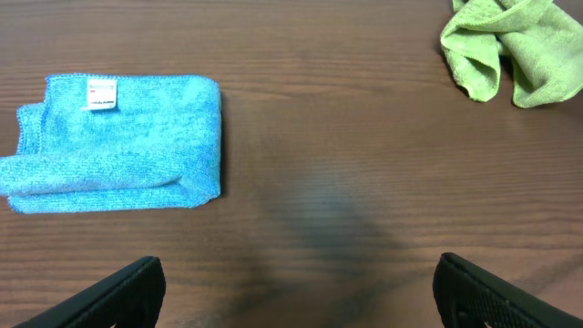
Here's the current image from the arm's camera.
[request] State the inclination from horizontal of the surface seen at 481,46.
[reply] 14 degrees.
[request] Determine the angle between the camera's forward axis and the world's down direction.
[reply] 36 degrees.
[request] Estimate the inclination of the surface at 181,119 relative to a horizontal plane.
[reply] 5 degrees.
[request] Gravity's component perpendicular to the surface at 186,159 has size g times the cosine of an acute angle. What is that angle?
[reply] 18 degrees.
